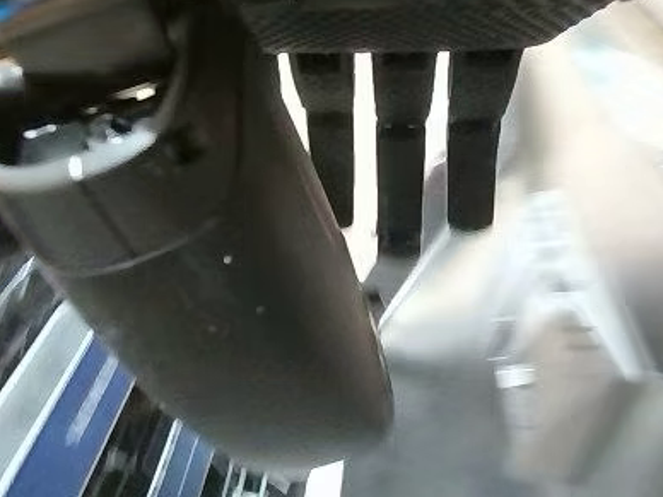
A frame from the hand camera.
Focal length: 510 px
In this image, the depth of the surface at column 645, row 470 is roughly 6.9 in.
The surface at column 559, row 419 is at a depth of 8.2 in.
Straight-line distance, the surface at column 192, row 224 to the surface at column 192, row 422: 1.7 in.
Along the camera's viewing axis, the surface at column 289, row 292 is 2.7 in out.
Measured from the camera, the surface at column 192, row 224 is 2.2 in away.
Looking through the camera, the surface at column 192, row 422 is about 3.3 in away.
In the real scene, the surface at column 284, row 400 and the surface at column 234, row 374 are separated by 0.4 in, point to point.
